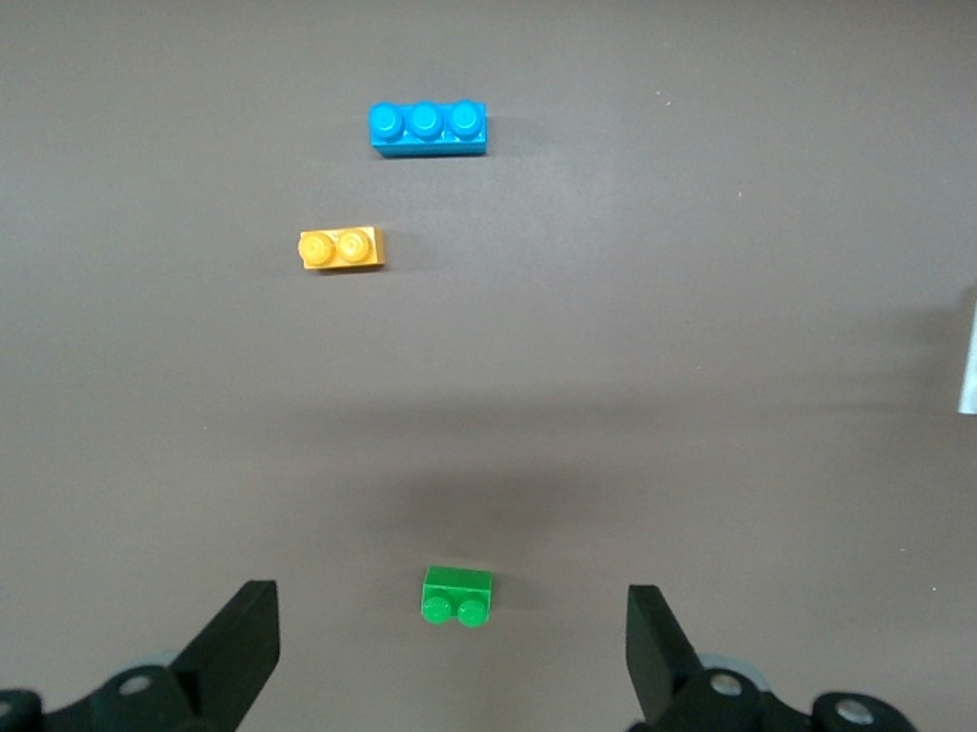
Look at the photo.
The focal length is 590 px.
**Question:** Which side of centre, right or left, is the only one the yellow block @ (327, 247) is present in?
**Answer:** Left

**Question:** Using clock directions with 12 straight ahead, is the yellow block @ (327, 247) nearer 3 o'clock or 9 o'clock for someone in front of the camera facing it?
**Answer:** 3 o'clock

